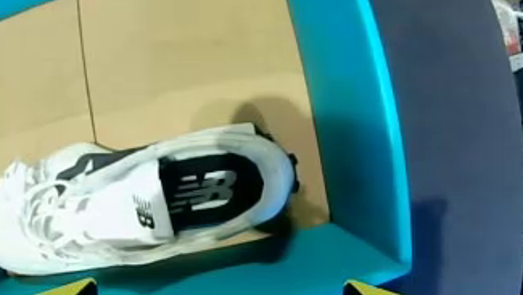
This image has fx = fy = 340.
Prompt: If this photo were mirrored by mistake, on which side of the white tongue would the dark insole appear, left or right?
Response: left

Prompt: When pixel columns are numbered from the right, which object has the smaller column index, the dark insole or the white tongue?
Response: the dark insole

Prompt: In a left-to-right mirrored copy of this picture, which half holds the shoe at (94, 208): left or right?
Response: right

